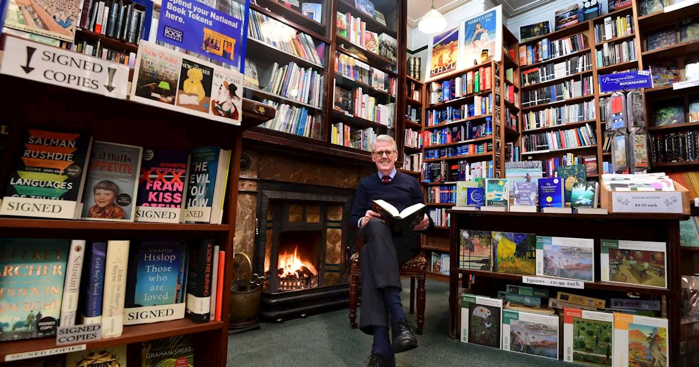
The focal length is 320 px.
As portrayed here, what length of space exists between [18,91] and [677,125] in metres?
4.39

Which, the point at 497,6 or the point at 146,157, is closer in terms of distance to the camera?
the point at 146,157

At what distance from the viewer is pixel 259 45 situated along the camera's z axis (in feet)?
7.64

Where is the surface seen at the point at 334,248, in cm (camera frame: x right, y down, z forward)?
(-12, 53, 259)

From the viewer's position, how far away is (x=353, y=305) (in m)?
2.09

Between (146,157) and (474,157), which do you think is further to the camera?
(474,157)

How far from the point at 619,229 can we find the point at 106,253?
92.4 inches

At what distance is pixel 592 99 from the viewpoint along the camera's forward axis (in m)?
3.59

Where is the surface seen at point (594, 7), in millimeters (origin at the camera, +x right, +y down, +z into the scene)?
(2771, -1988, 3586)

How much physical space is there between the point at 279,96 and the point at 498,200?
171cm

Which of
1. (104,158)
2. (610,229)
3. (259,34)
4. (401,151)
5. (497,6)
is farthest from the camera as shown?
(497,6)

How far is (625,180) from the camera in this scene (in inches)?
64.9

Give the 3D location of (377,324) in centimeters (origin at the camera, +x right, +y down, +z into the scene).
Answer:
(13, 63, 142)

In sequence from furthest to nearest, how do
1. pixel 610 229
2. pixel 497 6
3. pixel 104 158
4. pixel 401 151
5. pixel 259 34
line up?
pixel 497 6 > pixel 401 151 > pixel 259 34 > pixel 610 229 > pixel 104 158

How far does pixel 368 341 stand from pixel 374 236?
26.1 inches

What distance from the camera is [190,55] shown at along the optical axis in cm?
93

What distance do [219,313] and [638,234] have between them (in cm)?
211

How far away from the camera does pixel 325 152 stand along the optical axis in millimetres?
2412

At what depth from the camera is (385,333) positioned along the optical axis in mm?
1421

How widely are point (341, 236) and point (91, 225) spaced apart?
1.92 meters

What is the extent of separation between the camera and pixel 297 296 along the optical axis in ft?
7.23

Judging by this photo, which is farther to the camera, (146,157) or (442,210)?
(442,210)

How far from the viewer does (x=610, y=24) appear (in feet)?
11.3
